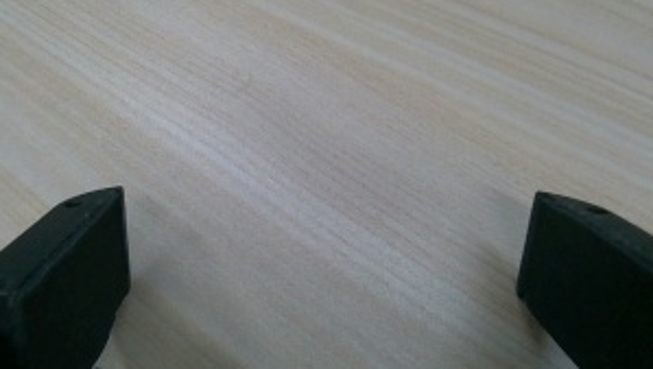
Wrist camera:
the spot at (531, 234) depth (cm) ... 9.1
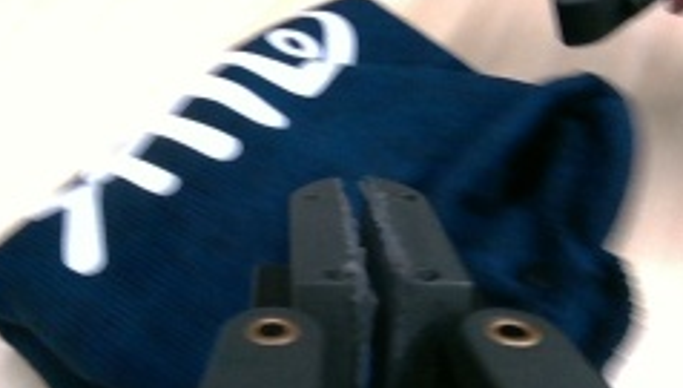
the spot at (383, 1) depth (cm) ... 35.0
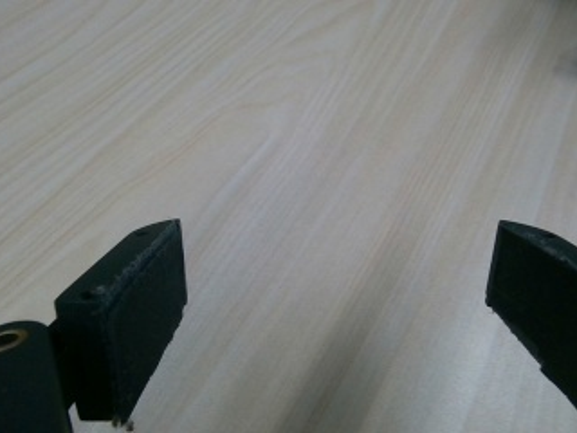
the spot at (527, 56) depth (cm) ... 22.2
